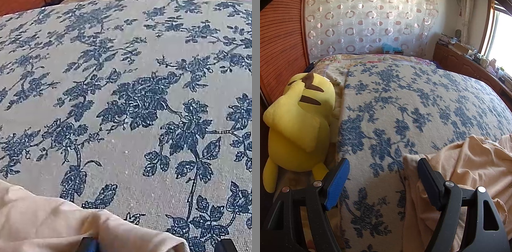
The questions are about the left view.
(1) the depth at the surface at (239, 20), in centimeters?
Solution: About 27.6 cm.
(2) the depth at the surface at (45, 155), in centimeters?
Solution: About 18.1 cm.
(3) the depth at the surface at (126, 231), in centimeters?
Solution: About 10.8 cm.
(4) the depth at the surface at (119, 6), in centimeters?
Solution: About 36.0 cm.
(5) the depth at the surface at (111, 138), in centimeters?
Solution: About 17.9 cm.
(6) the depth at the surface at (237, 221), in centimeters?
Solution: About 12.1 cm.
